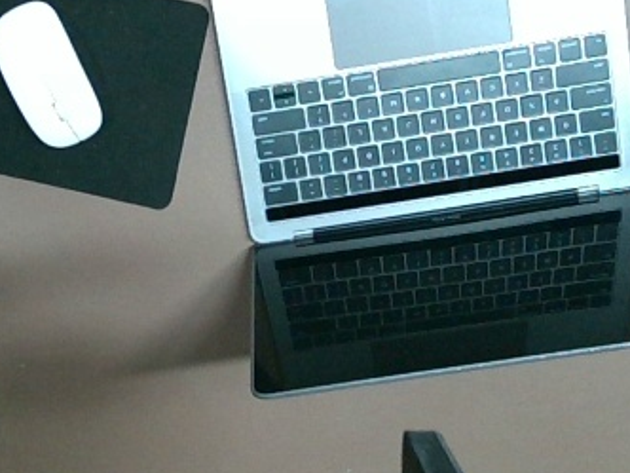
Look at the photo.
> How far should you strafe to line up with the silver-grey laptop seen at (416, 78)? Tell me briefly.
Measured left/right from the fingertips, the silver-grey laptop seen at (416, 78) sits 15 centimetres right.
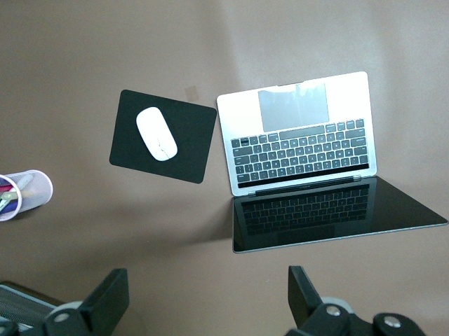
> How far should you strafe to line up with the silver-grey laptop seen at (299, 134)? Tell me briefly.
Measured left/right from the fingertips, the silver-grey laptop seen at (299, 134) sits 16 centimetres right.
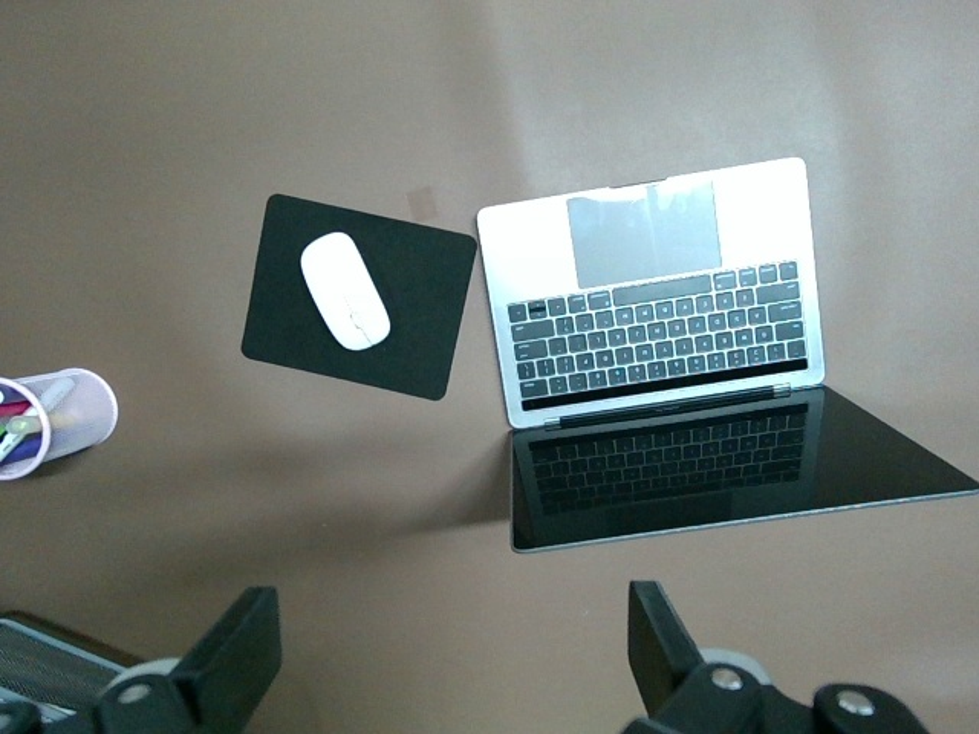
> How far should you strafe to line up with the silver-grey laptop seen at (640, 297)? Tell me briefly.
Measured left/right from the fingertips, the silver-grey laptop seen at (640, 297) sits 15 centimetres right.
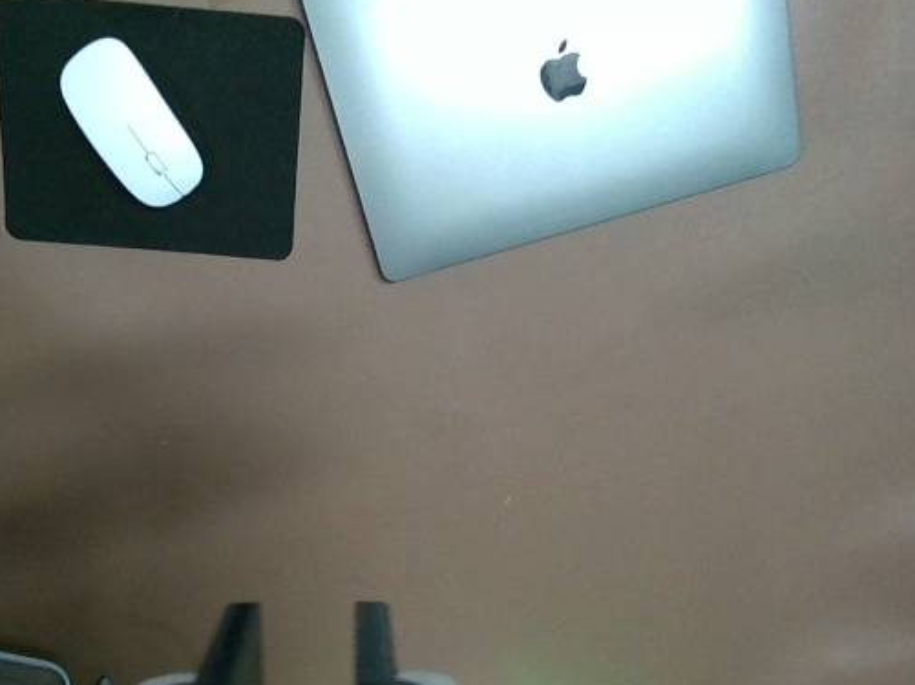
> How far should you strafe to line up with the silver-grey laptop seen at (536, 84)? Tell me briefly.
Measured left/right from the fingertips, the silver-grey laptop seen at (536, 84) sits 13 centimetres right.
